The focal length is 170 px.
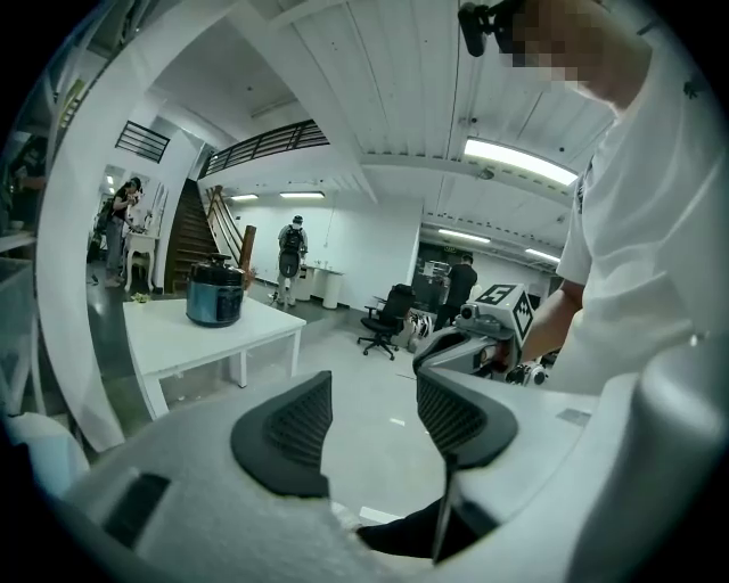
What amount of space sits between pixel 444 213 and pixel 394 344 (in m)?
3.124

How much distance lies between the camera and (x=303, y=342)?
2199 mm

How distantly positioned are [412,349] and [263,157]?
4906mm

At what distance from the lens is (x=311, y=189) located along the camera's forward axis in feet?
12.178

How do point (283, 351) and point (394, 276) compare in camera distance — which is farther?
point (394, 276)

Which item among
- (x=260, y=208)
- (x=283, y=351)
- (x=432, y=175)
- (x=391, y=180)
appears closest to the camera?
(x=283, y=351)

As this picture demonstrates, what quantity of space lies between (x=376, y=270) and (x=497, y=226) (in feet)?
9.946

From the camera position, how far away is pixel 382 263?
11.514 ft

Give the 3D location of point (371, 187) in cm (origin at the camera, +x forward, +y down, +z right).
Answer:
(295.4, -191.2, 3.8)

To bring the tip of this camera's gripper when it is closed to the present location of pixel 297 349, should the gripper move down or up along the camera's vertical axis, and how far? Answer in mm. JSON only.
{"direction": "down", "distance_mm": 324}

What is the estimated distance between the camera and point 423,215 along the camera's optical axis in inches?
155.59

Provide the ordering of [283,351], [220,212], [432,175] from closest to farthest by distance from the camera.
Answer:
[283,351] < [432,175] < [220,212]

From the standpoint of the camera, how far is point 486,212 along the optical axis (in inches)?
115.79

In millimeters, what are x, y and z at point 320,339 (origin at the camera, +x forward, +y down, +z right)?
(2524, 785, -754)

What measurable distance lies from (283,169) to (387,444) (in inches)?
175.54

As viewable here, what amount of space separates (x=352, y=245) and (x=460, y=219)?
2.658 metres

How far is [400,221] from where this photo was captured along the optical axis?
134.19 inches

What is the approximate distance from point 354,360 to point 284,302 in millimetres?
1593

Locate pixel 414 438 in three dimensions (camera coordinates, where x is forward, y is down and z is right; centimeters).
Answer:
(106.4, 117.0, 34.3)

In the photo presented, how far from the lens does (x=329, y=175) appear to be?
302.8cm

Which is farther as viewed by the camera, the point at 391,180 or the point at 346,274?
the point at 346,274

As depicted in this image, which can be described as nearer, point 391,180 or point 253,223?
point 391,180

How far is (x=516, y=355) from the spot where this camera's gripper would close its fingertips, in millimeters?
199

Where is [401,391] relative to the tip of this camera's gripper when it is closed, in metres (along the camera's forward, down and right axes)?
(1.574, 1.055, 0.334)

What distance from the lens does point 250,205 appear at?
440.0 centimetres

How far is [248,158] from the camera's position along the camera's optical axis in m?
3.091

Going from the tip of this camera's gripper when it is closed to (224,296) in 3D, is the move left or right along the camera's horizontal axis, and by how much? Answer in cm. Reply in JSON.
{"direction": "left", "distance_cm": 57.9}
